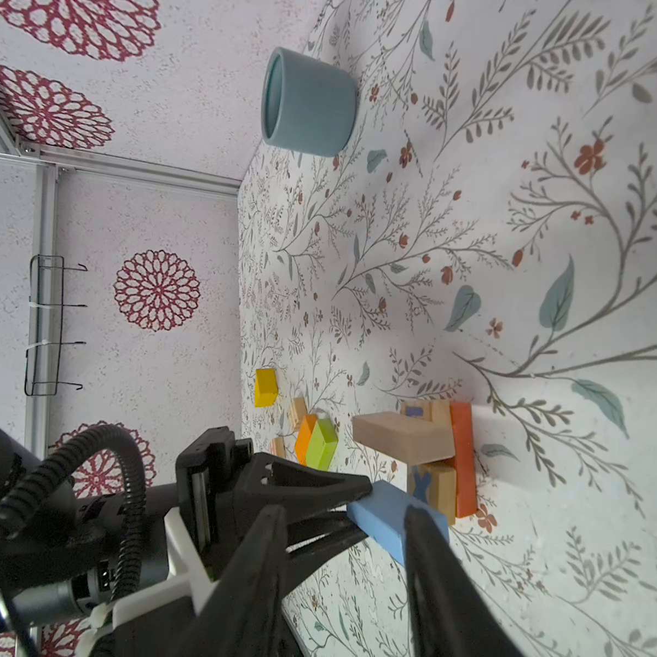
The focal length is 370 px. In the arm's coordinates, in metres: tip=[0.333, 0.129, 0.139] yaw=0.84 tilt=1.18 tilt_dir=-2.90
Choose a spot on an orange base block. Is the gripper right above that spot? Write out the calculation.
Orange base block: pixel (462, 460)
Going straight down, the gripper lands at: (616, 461)
Error right in the picture: about -0.077 m
Error up in the picture: about -0.017 m
Picture right, in the arm's axes = (cos(yaw), sin(yaw)) = (cos(0.84), sin(0.84)) = (0.667, 0.745)
Picture up, in the arm's axes = (-sin(yaw), cos(yaw)) = (-0.745, 0.667)
Move = error right * picture right + error up * picture up = -0.077 * (0.667, 0.745) + (-0.017) * (-0.745, 0.667) = (-0.039, -0.069) m
Goal = tip + move = (0.333, 0.129) + (-0.039, -0.069) = (0.294, 0.060) m
Length of the move = sqrt((-0.039)^2 + (-0.069)^2) = 0.079 m
Lined up (within 0.02 m)? 0.079 >= 0.02, so no
